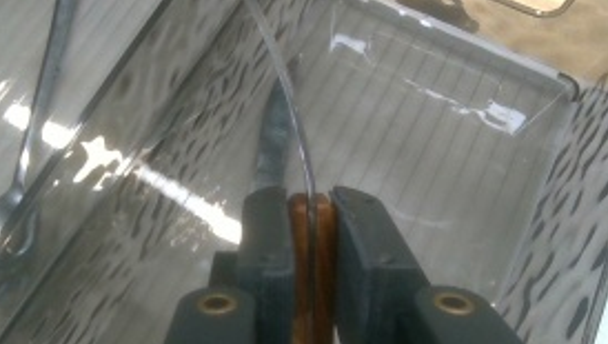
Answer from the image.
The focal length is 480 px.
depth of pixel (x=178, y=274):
215 mm
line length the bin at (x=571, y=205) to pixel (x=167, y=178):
164 mm
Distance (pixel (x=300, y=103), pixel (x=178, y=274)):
106 mm
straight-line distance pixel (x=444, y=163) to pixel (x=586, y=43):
90 mm
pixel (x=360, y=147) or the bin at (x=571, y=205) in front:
the bin at (x=571, y=205)
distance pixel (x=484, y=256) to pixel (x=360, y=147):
78 mm
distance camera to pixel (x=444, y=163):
248 mm
